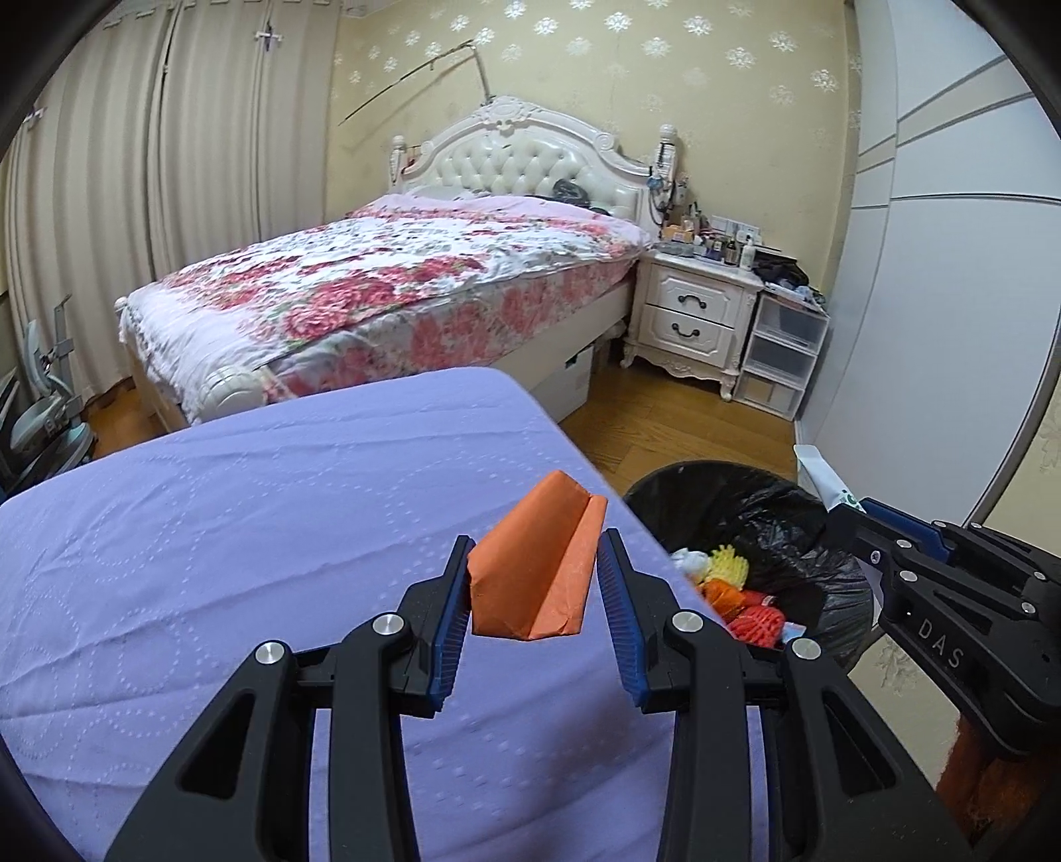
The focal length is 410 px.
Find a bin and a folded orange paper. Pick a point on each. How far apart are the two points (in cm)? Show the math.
Bin: at (762, 510), depth ≈ 40.0 cm
Folded orange paper: at (534, 563), depth ≈ 10.9 cm
Difference across the image ≈ 25.6 cm
Depth difference = 40.0 - 10.9 = 29.1 cm
Straight-line distance = √(difference across the image² + depth difference²) = √(25.6² + 29.1²) = 38.8 cm
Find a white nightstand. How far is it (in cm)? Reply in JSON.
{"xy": [696, 318], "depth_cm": 155.5}
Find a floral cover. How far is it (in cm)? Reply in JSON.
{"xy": [398, 278], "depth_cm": 66.9}
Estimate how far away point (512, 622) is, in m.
0.098
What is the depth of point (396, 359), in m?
0.635
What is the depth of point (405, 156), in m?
2.180
